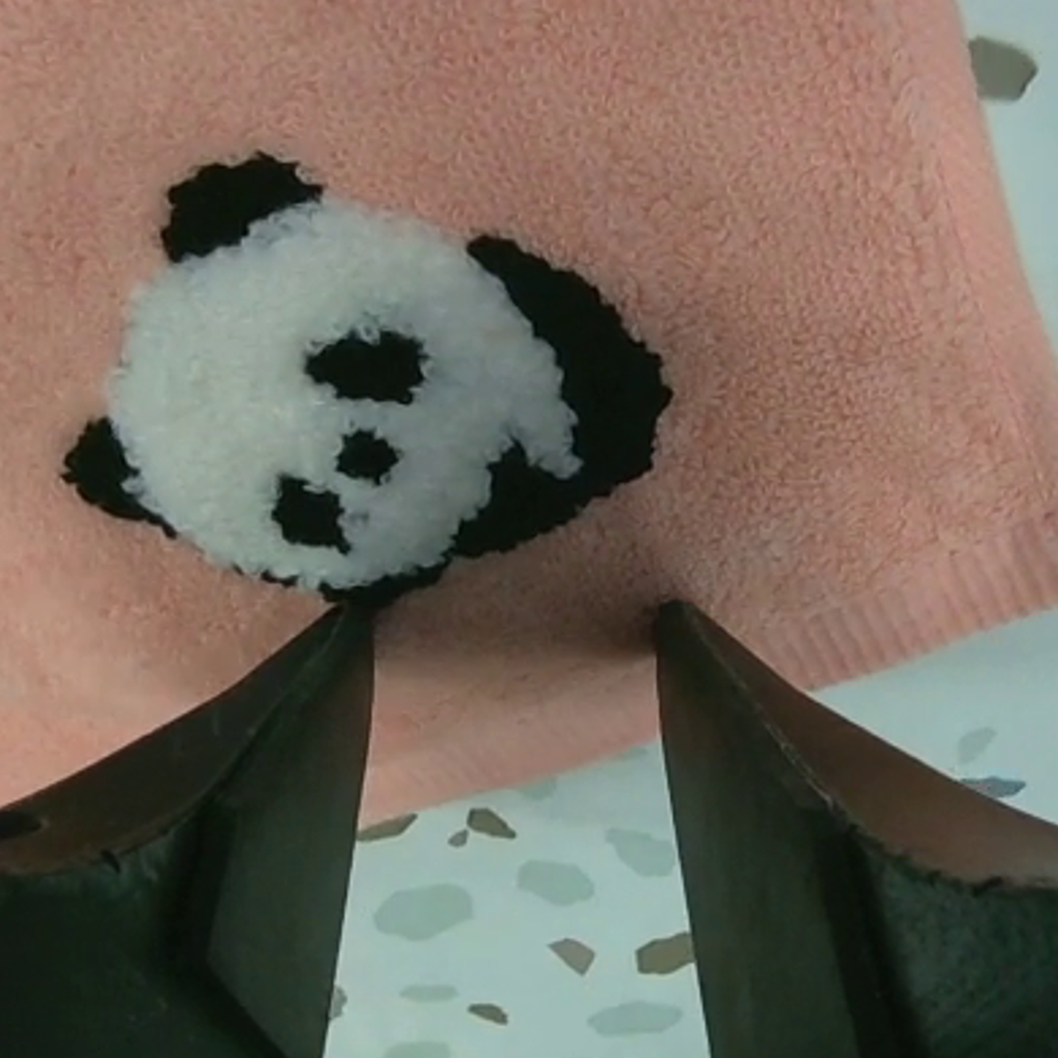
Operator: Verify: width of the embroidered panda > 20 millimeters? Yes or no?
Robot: Yes
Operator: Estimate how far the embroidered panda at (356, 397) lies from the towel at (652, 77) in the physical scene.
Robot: Around 49 millimeters, point to point.
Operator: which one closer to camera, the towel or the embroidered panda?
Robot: The nearer one is the towel.
